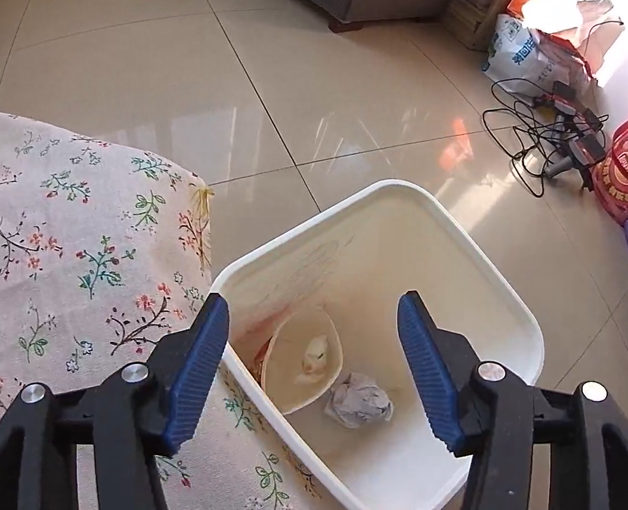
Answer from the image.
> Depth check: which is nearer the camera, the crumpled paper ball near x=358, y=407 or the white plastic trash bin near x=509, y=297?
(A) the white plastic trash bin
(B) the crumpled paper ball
(A) the white plastic trash bin
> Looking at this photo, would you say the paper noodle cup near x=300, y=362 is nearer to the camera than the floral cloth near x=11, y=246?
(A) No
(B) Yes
(A) No
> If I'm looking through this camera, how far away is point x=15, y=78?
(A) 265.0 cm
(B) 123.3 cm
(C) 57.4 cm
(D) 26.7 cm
(C) 57.4 cm
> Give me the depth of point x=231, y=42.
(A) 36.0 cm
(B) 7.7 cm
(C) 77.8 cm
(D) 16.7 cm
(C) 77.8 cm
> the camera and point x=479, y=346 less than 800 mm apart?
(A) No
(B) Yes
(B) Yes
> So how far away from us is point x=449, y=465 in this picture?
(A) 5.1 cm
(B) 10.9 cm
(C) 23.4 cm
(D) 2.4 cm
(C) 23.4 cm
